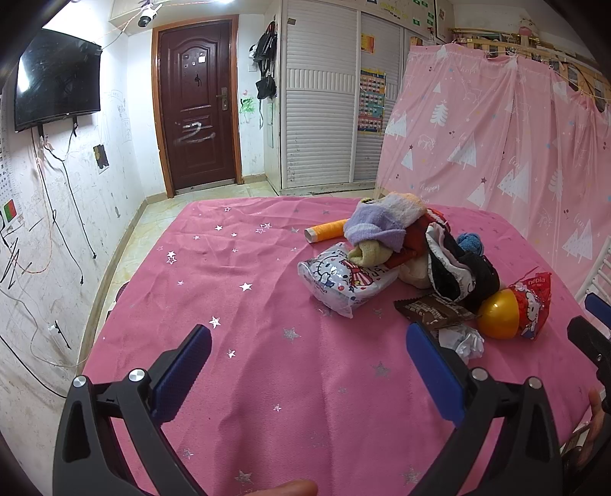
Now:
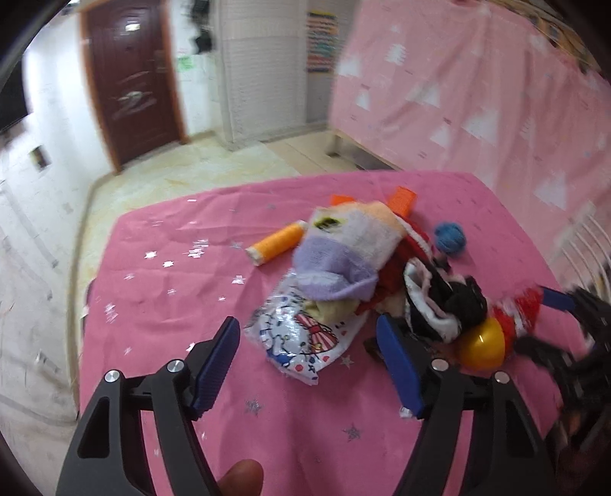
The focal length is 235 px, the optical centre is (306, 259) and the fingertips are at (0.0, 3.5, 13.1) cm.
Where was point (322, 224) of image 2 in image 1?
[366, 200]
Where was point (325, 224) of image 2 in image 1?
[369, 200]
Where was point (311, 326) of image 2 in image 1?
[353, 267]
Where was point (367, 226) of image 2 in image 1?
[399, 200]
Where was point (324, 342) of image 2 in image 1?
[362, 280]
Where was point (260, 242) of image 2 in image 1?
[316, 226]
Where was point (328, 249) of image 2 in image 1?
[371, 211]
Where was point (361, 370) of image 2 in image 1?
[391, 321]
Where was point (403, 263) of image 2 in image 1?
[425, 229]
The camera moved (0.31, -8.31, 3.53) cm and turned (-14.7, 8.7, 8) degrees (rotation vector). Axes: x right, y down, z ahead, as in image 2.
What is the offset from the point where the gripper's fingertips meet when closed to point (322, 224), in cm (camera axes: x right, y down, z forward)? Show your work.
In image 1: (366, 200)
Lens distortion: small
With the camera's turn undone = (366, 200) rotated by (14.7, -8.7, -8) degrees = (320, 126)
Parallax in y = 126 − 224 = -98 px
Pixels from centre = 126 − 259 = -133 px
Depth = (focal length × move down − pixels from centre × move ahead) ÷ parallax = (235 × (-8.31) − (-133) × 3.53) ÷ (-98) = (-1952.85 − (-469.49)) ÷ (-98) = -1483.36 ÷ (-98) = 15.1 cm
Right of the camera = (x − centre x) × depth ÷ focal length = (322 − 306) × 15.1 ÷ 235 = 1.0 cm
Down from the camera = (y − centre y) × depth ÷ focal length = (224 − 259) × 15.1 ÷ 235 = -2.2 cm
From the fingertips = (right, down, depth) − fingertips = (1.0, -2.2, 15.1) − (0.0, 3.5, 13.1) = (1.0, -5.7, 2.0) cm
Would the fingertips close on that exact spot? no
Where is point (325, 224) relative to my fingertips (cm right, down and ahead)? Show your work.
In image 1: (369, 200)
Lens distortion: small
With the camera's turn undone = (369, 200) rotated by (14.7, -8.7, -8) degrees = (323, 126)
Parallax in y = 126 − 224 = -98 px
Pixels from centre = 126 − 259 = -133 px
Depth = (focal length × move down − pixels from centre × move ahead) ÷ parallax = (235 × (-8.31) − (-133) × 3.53) ÷ (-98) = (-1952.85 − (-469.49)) ÷ (-98) = -1483.36 ÷ (-98) = 15.1 cm
Right of the camera = (x − centre x) × depth ÷ focal length = (325 − 306) × 15.1 ÷ 235 = 1.2 cm
Down from the camera = (y − centre y) × depth ÷ focal length = (224 − 259) × 15.1 ÷ 235 = -2.2 cm
From the fingertips = (right, down, depth) − fingertips = (1.2, -2.2, 15.1) − (0.0, 3.5, 13.1) = (1.2, -5.7, 2.0) cm
Would the fingertips close on that exact spot? no
